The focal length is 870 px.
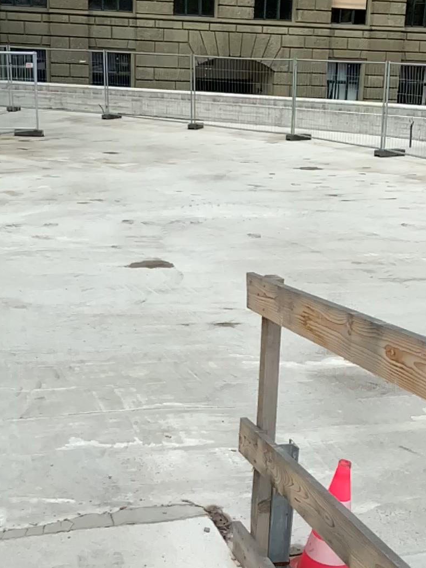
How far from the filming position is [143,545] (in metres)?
3.21

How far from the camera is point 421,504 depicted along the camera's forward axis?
3685 mm

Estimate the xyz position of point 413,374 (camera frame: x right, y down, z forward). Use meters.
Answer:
(0.43, 0.19, 1.83)

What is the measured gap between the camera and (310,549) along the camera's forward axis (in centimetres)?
314

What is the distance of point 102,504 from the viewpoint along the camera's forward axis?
11.8 feet

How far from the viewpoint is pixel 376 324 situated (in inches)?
79.5

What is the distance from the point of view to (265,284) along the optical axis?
283 centimetres

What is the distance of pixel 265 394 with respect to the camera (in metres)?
3.03

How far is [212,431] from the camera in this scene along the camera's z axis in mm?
4390

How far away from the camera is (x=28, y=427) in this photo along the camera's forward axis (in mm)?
4387
